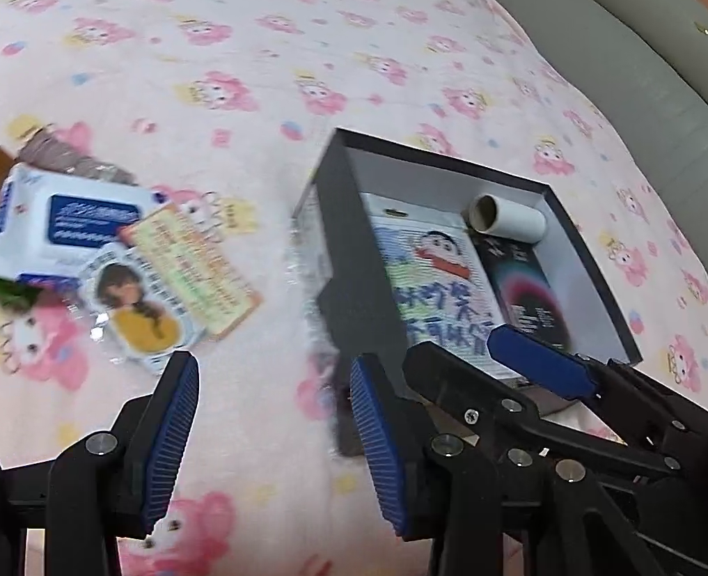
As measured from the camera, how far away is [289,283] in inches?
13.92

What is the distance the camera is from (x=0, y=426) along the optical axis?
0.631 feet

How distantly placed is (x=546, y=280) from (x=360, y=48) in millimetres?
512

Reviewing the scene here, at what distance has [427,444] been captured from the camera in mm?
86

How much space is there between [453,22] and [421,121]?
1.640 feet

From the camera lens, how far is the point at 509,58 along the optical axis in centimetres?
85.1

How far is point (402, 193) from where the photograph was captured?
0.428 meters

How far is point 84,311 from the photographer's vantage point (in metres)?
0.255

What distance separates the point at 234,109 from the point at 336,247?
238 mm

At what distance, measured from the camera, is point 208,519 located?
0.777 feet

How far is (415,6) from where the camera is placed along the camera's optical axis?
0.891 m

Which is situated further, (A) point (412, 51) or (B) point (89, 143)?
(A) point (412, 51)

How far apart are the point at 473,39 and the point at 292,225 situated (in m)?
0.760

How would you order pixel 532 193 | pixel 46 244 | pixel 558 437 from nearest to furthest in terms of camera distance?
pixel 558 437 < pixel 46 244 < pixel 532 193

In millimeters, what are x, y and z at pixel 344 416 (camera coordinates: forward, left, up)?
(302, 4, -93)

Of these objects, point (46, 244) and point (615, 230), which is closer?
point (46, 244)

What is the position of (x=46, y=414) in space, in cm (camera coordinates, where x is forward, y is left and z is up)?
(21.5, 19.2, -8.8)

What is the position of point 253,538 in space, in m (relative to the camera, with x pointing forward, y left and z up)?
(0.245, 0.059, -0.169)

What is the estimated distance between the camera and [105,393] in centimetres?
24.3

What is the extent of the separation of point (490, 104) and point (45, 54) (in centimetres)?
70.6

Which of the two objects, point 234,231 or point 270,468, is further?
point 234,231

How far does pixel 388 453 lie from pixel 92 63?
0.511 metres

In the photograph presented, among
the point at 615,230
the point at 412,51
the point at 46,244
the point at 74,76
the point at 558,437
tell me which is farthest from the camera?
the point at 412,51
